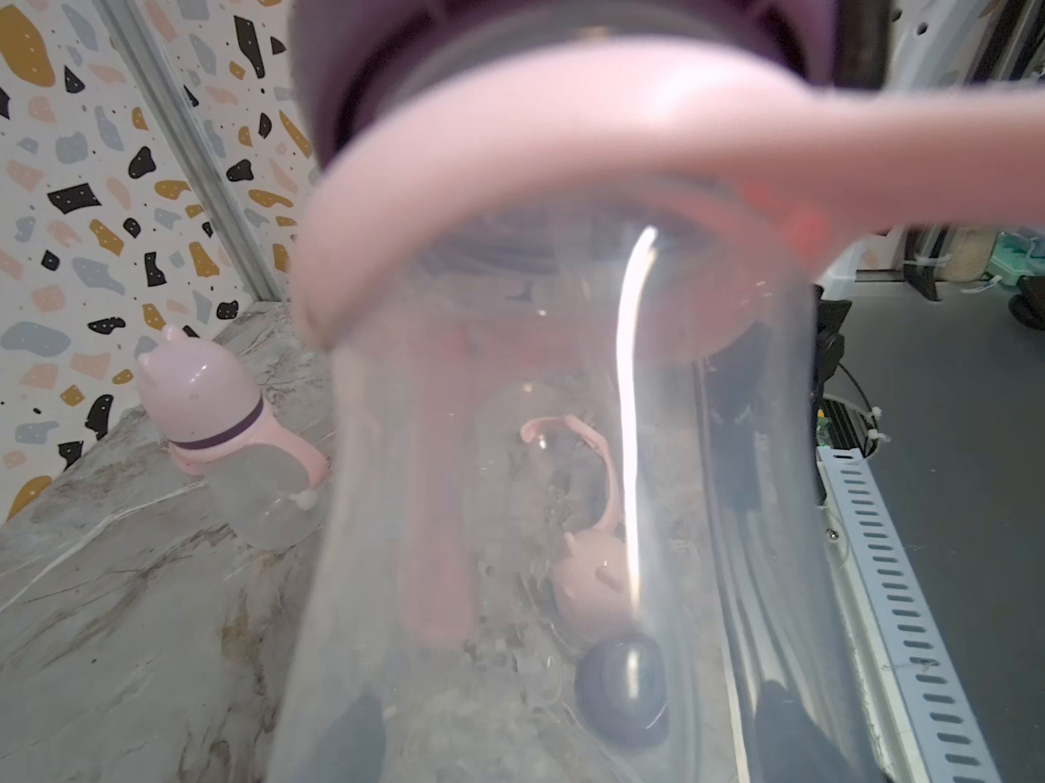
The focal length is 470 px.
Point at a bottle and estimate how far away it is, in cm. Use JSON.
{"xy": [263, 467], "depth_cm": 38.1}
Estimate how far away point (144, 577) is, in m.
0.421
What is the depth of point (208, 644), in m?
0.373
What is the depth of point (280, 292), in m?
0.817
